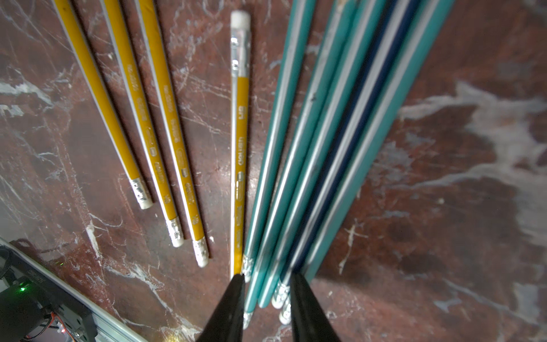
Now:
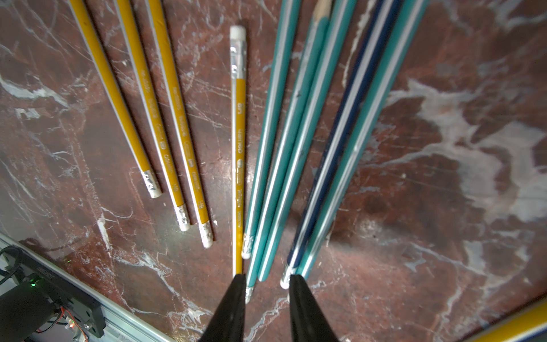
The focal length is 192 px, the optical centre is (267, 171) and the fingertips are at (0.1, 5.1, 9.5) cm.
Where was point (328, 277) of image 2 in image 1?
[339, 309]
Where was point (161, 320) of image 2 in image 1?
[154, 334]
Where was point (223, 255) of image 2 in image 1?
[220, 275]
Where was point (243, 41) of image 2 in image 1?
[247, 30]
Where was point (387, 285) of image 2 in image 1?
[410, 324]
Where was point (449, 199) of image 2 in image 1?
[499, 233]
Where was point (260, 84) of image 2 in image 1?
[266, 84]
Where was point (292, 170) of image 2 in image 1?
[302, 187]
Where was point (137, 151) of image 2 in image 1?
[124, 156]
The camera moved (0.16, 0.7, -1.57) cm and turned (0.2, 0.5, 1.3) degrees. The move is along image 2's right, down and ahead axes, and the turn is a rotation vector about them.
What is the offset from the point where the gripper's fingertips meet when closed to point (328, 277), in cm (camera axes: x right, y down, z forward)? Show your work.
Same point in image 1: (339, 309)
Lens distortion: small
Without the rotation = (339, 309) rotated by (-0.2, -0.5, -1.3) degrees = (340, 308)
Parallax in y = 308 − 277 = 31 px
Pixels from centre = 308 − 171 = 137 px
Depth = (focal length × move down − pixels from centre × move ahead) ÷ parallax = (192 × 0.7 − 137 × (-1.57)) ÷ 31 = (134.4 − (-215.09)) ÷ 31 = 349.49 ÷ 31 = 11.3 cm
Right of the camera ≈ 3.6 cm
Down from the camera ≈ 5.8 cm
Offset = (right, down, depth) − fingertips = (3.6, 5.8, 11.3) − (0.1, 5.1, 9.5) = (3.5, 0.7, 1.8) cm
Is that point where the fingertips would close? maybe
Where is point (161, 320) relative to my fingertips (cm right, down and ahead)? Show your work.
Same point in image 1: (154, 334)
Lens distortion: small
Without the rotation = (154, 334) rotated by (-0.2, -0.5, -1.3) degrees = (155, 339)
Parallax in y = 339 − 320 = 19 px
Pixels from centre = 339 − 171 = 168 px
Depth = (focal length × move down − pixels from centre × move ahead) ÷ parallax = (192 × 0.7 − 168 × (-1.57)) ÷ 19 = (134.4 − (-263.76)) ÷ 19 = 398.16 ÷ 19 = 21.0 cm
Right of the camera ≈ -11.6 cm
Down from the camera ≈ 15.2 cm
Offset = (right, down, depth) − fingertips = (-11.6, 15.2, 21.0) − (0.1, 5.1, 9.5) = (-11.7, 10.1, 11.5) cm
Is that point where the fingertips would close? no
